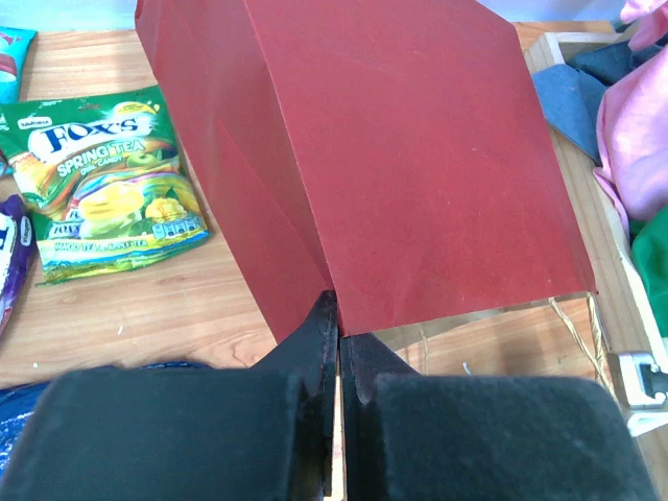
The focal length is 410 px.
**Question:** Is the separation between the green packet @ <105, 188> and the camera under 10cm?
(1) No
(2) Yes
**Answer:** 1

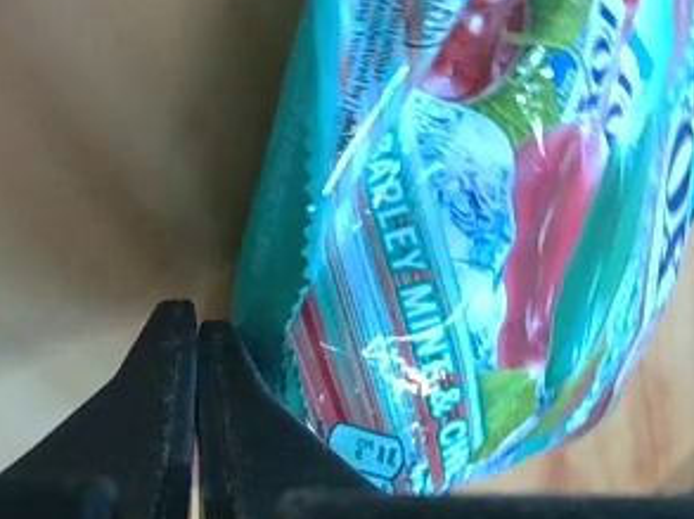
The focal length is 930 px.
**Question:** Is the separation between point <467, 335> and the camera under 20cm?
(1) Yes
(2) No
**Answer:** 1

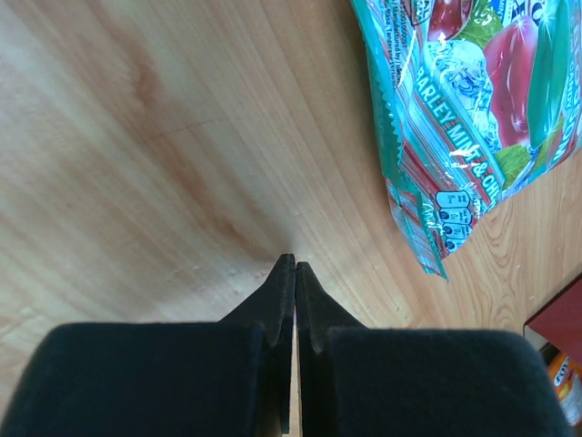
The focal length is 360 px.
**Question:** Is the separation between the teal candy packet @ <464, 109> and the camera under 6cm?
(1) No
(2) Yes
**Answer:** 1

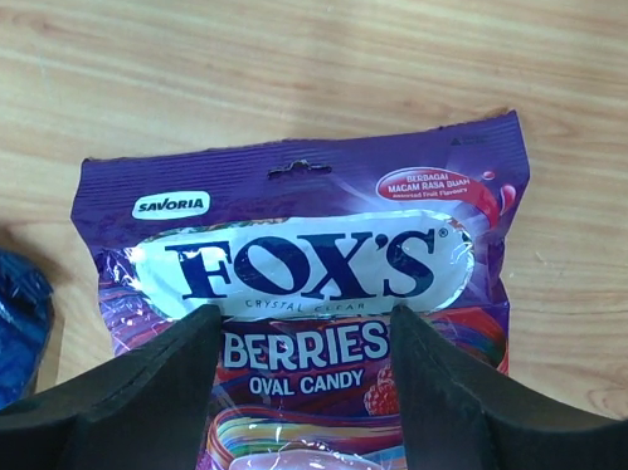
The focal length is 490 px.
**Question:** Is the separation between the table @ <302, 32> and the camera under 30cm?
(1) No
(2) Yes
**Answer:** 2

